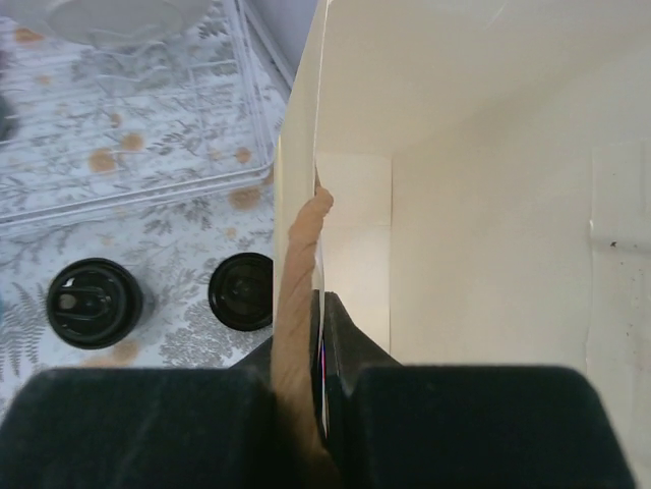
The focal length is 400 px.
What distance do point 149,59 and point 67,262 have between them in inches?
11.32

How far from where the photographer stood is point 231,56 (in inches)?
21.62

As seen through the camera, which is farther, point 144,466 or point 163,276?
point 163,276

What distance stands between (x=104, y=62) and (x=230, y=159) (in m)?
0.21

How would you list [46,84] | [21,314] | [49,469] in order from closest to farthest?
[49,469] → [21,314] → [46,84]

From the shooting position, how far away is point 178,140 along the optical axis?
0.52 m

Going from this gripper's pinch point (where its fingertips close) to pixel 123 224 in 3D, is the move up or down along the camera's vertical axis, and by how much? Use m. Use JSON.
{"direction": "up", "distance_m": 0.050}

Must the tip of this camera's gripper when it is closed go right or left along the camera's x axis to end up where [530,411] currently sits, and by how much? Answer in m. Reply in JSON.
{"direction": "right", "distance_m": 0.018}

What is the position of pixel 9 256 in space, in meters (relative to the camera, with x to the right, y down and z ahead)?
(-0.382, 0.009, 0.477)

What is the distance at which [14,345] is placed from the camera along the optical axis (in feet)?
1.52

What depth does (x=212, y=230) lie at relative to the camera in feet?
1.67

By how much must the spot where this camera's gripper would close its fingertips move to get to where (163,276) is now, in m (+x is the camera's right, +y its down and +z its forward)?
(-0.200, 0.015, 0.344)

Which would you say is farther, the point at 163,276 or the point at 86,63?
the point at 86,63

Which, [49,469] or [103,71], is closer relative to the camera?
[49,469]

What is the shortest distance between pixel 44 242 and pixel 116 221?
88mm

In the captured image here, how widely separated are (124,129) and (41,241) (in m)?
0.17

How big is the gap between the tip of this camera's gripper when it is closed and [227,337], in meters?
0.37

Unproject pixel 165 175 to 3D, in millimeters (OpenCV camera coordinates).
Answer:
(-207, -94, 513)

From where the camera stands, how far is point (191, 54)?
544 mm

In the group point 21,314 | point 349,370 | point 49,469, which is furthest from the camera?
point 21,314

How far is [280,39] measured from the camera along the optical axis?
22.00 inches

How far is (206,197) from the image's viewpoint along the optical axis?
1.690ft

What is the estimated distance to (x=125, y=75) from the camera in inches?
20.82

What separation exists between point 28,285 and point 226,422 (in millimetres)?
565

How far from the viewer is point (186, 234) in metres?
0.51

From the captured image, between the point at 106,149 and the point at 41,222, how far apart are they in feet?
0.39

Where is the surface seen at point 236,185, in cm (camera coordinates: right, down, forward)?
(-11.7, -8.2, 52.2)
